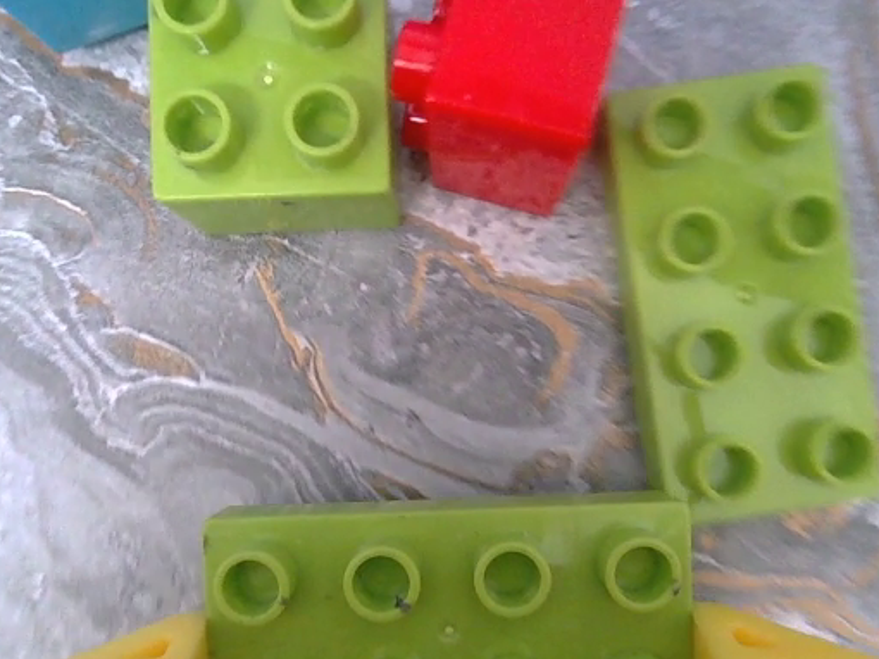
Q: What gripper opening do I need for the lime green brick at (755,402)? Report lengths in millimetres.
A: Looks like 32 millimeters.
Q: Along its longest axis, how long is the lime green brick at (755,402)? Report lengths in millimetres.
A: It comes to about 63 millimeters.
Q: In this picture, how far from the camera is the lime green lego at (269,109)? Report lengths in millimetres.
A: It's about 87 millimeters away.
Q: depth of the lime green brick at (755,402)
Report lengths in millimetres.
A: Maybe 96 millimeters.
